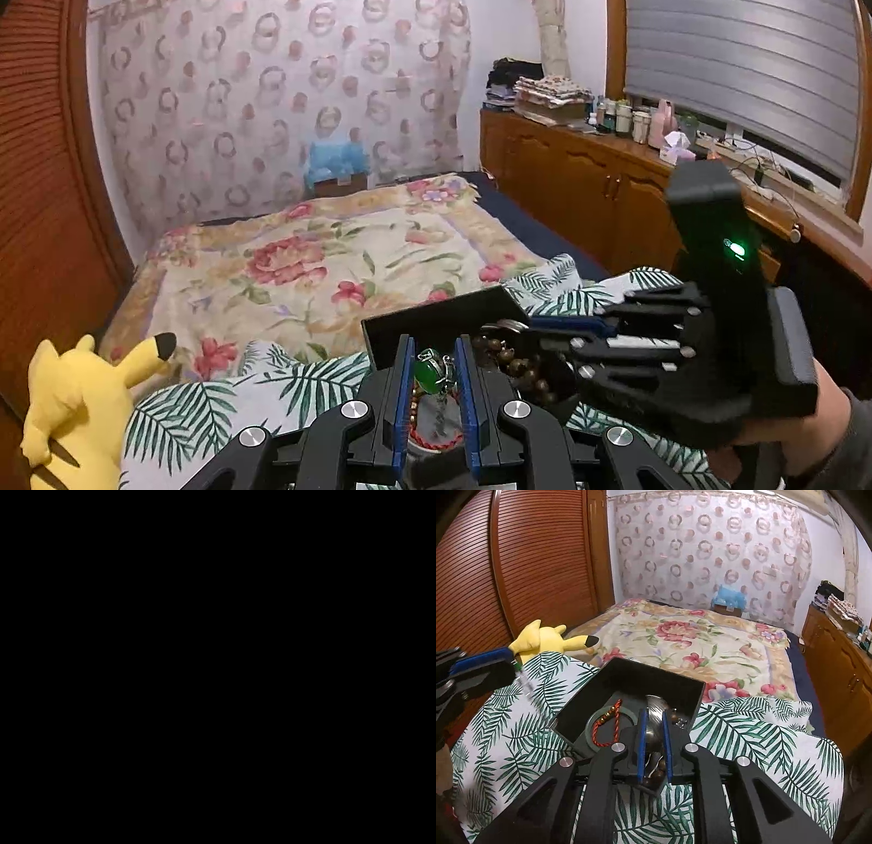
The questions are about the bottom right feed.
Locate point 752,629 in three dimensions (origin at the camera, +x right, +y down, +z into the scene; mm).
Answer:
(693, -310, 997)

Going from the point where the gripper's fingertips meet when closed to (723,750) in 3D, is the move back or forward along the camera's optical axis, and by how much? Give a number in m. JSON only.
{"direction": "forward", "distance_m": 0.043}

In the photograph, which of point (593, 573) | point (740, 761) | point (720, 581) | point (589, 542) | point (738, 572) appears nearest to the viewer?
point (740, 761)

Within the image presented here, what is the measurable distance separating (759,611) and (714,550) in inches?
32.79

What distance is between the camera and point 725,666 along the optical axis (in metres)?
0.722

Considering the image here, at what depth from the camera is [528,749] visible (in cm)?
17.4

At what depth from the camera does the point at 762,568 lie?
121.1cm

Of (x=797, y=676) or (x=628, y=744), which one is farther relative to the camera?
(x=797, y=676)

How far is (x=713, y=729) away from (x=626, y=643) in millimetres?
768

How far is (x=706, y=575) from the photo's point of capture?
1555mm

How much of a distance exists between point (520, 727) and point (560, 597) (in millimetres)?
983

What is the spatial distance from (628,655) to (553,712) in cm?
58.6

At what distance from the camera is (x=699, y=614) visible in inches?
45.25

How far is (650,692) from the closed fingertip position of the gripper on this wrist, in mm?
93

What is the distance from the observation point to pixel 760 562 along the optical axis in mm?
1181

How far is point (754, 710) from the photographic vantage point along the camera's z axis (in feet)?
1.489

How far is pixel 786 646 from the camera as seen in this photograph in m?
0.841

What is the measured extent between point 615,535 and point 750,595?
5.878 ft

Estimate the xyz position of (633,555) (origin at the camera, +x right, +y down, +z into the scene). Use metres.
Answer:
(-0.236, -1.457, 1.684)

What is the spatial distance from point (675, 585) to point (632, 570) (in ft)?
1.965

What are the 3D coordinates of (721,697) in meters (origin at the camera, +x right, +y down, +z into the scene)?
(0.244, 0.084, 0.563)

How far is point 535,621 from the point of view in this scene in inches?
22.43

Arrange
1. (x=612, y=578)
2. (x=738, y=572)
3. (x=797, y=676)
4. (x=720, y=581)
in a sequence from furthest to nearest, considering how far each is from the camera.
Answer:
(x=612, y=578), (x=720, y=581), (x=738, y=572), (x=797, y=676)

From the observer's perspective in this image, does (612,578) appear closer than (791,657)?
No

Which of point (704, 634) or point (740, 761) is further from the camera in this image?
point (704, 634)

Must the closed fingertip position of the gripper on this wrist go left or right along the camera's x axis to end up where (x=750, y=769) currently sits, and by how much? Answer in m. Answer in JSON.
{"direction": "right", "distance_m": 0.044}

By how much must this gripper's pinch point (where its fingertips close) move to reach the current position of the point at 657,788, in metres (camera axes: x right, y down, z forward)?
(0.002, 0.048, -0.026)
